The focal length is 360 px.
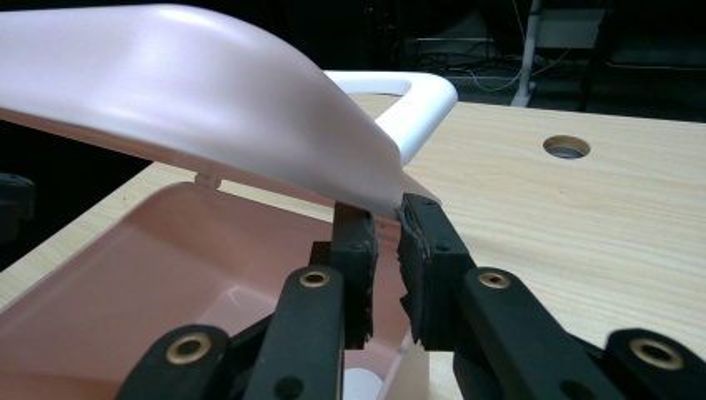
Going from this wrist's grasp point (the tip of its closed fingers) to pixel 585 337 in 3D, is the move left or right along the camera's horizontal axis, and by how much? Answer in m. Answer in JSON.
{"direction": "right", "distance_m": 0.162}

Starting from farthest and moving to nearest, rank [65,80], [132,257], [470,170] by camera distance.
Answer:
[470,170] → [132,257] → [65,80]

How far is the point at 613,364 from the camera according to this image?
56mm

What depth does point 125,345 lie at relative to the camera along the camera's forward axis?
26.4cm

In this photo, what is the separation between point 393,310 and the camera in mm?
250

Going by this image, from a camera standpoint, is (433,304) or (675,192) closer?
(433,304)

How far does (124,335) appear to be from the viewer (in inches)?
10.32

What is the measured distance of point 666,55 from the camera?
96.9cm

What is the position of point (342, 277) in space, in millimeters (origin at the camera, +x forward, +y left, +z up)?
(72, 2, -15)

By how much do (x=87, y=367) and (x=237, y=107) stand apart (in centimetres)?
27.1

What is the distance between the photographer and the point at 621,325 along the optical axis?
10.45 inches

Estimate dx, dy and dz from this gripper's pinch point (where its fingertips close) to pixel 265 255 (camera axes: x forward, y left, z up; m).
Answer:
(0.185, 0.080, -0.040)

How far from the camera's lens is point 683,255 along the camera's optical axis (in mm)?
299

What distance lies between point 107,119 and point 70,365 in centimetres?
25.5

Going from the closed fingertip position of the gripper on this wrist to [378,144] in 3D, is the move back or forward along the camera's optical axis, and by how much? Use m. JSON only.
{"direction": "back", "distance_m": 0.021}

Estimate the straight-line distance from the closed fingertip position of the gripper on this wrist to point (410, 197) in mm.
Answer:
12

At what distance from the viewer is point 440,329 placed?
79mm

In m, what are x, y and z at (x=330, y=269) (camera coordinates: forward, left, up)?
(0.075, 0.004, -0.014)

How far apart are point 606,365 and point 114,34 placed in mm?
99

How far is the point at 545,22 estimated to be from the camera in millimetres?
1428

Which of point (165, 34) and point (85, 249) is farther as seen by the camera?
point (85, 249)

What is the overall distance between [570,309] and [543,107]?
1543mm

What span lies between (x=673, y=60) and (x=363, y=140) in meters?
1.268

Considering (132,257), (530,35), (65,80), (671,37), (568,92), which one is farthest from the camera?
(568,92)

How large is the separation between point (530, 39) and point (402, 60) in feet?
2.148

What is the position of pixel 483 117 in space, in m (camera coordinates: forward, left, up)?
(0.502, -0.182, 0.114)

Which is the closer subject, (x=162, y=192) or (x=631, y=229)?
(x=162, y=192)
